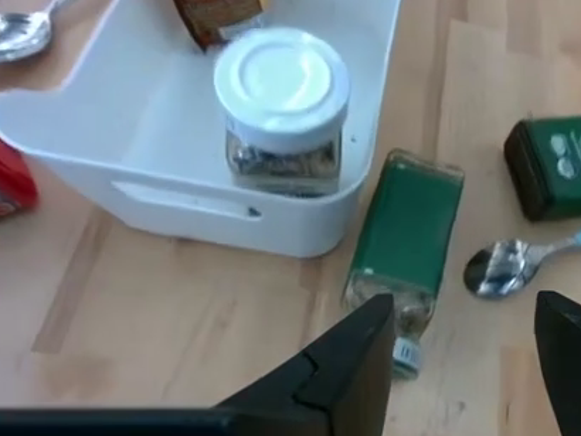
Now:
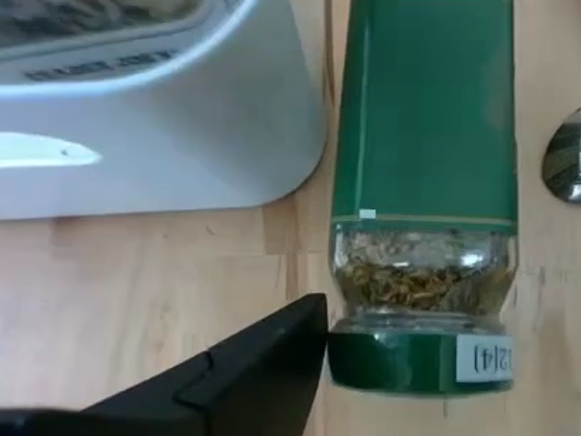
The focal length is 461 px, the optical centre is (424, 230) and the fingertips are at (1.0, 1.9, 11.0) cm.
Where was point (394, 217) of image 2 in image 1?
[381, 275]
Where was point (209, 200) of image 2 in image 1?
[280, 249]
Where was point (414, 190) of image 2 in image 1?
[393, 265]
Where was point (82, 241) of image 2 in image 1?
[190, 255]
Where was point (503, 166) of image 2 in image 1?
[438, 265]
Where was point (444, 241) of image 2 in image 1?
[401, 293]
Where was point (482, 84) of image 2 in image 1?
[438, 224]
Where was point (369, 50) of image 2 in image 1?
[388, 194]
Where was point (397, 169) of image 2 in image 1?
[387, 253]
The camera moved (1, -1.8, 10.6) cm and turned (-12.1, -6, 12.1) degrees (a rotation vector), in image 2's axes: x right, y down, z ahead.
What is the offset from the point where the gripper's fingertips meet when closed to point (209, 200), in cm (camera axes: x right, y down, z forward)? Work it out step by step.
Same point in image 1: (280, 249)
Lens distortion: small
With the camera's turn undone = (280, 249) rotated by (12.1, 6, -12.1) degrees = (327, 177)
Shift in x = 327 − 209 = 118 px
Pixels from centre = 327 − 424 = -97 px
Depth = (focal length × move right − pixels from centre × move ahead) / shift = (461 × 1 − (-97) × 10.6) / 118 = (461 − (-1028.2)) / 118 = 1489.2 / 118 = 12.6 cm
Right of the camera = (x − centre x) × depth / focal length = (209 − 424) × 12.6 / 461 = -5.9 cm
Down from the camera = (y − centre y) × depth / focal length = (200 − 230) × 12.6 / 461 = -0.8 cm
Offset = (right, down, depth) − fingertips = (-5.9, -0.8, 12.6) − (1.0, 1.9, 11.0) = (-6.9, -2.7, 1.6) cm
Between the fingers? no
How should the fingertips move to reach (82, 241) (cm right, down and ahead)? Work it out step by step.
Same point in image 1: (190, 255)
Lens distortion: small
With the camera's turn undone = (190, 255) rotated by (12.1, 6, -12.1) degrees = (247, 201)
Shift in x = 247 − 82 = 165 px
Pixels from centre = 247 − 424 = -177 px
Depth = (focal length × move right − pixels from centre × move ahead) / shift = (461 × 1 − (-177) × 10.6) / 165 = (461 − (-1876.2)) / 165 = 2337.2 / 165 = 14.2 cm
Right of the camera ≈ -10.7 cm
Down from the camera ≈ 0.3 cm
Offset = (right, down, depth) − fingertips = (-10.7, 0.3, 14.2) − (1.0, 1.9, 11.0) = (-11.7, -1.6, 3.2) cm
Between the fingers? no
